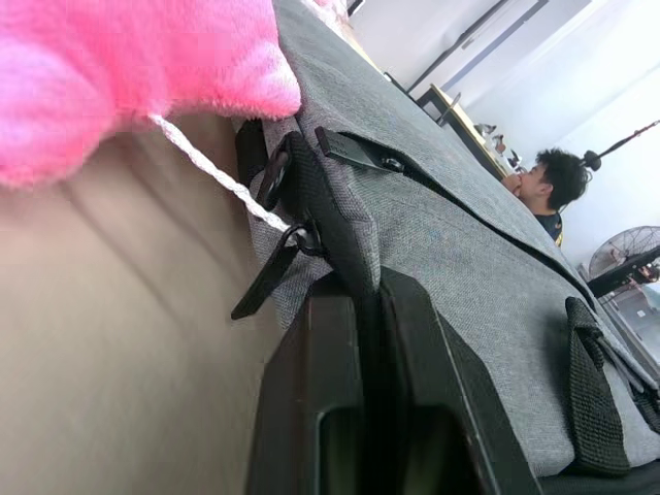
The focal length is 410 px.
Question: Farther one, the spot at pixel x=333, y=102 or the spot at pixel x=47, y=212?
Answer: the spot at pixel x=333, y=102

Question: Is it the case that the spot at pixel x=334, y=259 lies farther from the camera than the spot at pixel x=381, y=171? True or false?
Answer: false

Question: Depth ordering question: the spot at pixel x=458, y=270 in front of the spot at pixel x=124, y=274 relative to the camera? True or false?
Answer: false

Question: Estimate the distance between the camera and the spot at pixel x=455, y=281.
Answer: ~131 mm

